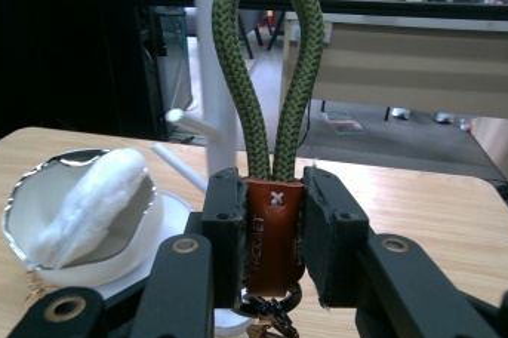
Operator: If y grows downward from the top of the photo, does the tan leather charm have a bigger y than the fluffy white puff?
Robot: yes
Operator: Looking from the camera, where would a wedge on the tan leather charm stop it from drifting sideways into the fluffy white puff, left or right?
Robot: left
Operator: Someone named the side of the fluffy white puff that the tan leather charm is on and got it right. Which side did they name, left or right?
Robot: right
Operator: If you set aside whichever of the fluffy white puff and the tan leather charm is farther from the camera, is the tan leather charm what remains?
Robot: yes
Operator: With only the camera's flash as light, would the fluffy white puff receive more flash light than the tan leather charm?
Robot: no
